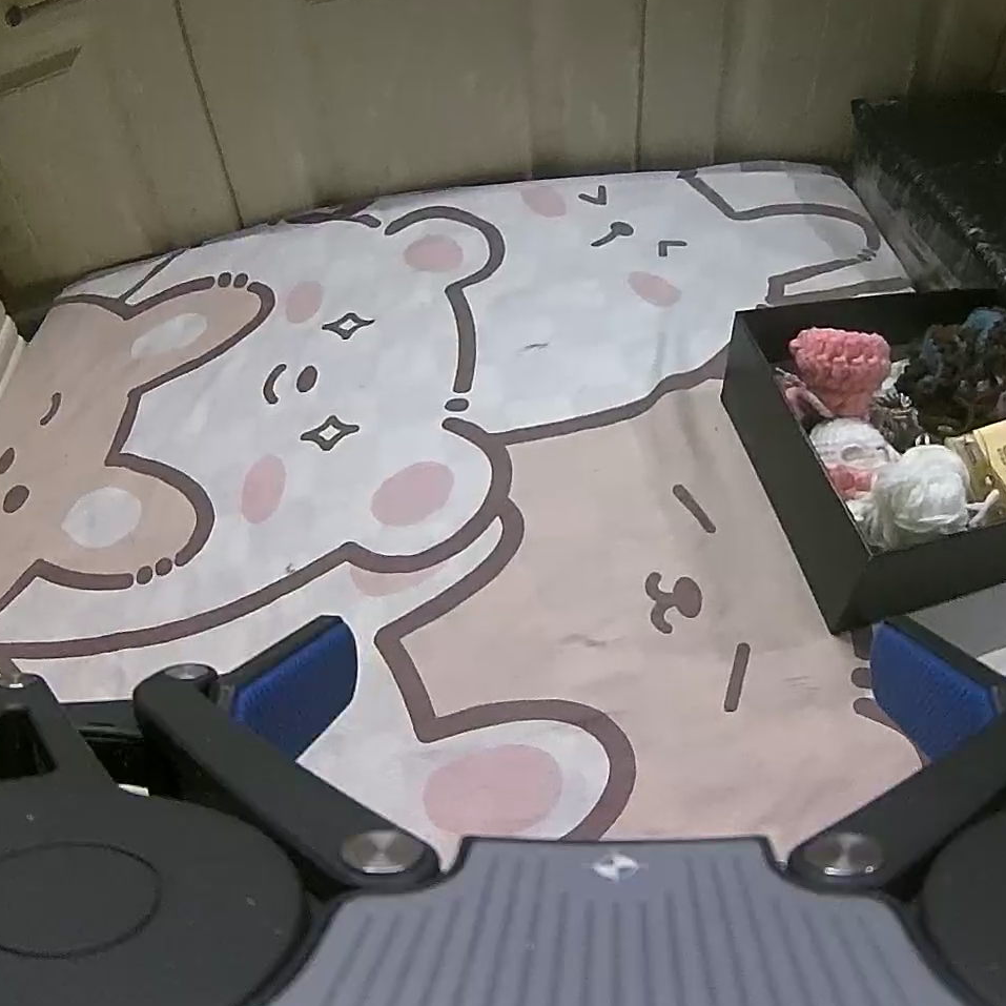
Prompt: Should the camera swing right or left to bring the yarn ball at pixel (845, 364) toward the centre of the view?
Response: right

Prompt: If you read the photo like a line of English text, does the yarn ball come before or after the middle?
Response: after

